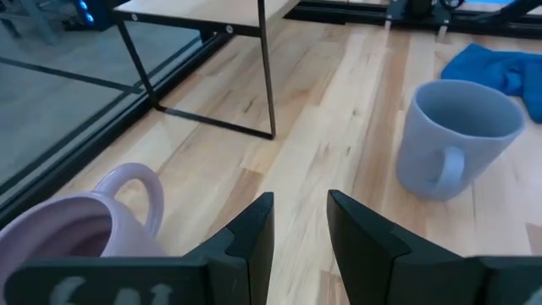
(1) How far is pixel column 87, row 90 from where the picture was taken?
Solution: Pixel column 87, row 90 sits about 2.106m away.
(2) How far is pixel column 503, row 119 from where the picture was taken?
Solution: Pixel column 503, row 119 sits about 0.248m away.
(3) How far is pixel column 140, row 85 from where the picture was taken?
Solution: Pixel column 140, row 85 sits about 2.106m away.
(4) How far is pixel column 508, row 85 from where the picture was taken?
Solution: Pixel column 508, row 85 sits about 0.403m away.
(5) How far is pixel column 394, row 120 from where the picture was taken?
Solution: Pixel column 394, row 120 sits about 0.381m away.
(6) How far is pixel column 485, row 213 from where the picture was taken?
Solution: Pixel column 485, row 213 sits about 0.276m away.
